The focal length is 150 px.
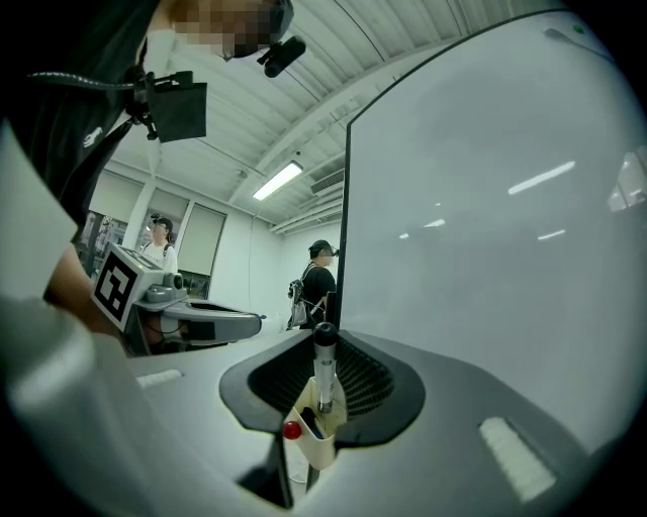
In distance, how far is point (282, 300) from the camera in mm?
3645

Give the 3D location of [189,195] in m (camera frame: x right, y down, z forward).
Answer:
(-2.984, -1.348, 2.566)

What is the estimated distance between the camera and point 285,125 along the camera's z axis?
4.756 ft

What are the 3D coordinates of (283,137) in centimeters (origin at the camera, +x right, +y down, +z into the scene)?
(-46.6, -133.6, 142.8)

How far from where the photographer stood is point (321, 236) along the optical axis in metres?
3.170

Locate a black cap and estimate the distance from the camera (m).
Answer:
[325, 331], 0.101 m

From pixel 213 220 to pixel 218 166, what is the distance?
4.682 ft

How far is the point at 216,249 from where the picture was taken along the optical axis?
2.993m

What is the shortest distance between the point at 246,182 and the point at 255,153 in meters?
0.521

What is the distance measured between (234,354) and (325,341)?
2.37 inches

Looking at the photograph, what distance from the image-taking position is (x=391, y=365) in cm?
5.6

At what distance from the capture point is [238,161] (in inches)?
71.48

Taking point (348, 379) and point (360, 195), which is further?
point (360, 195)

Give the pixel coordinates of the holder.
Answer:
(315, 430)

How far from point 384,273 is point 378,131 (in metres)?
0.341

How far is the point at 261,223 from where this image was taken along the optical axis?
3776 millimetres

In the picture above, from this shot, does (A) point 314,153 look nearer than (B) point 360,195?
No

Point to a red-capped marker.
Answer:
(293, 432)

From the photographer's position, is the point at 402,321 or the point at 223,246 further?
the point at 223,246

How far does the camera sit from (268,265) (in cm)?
378.2
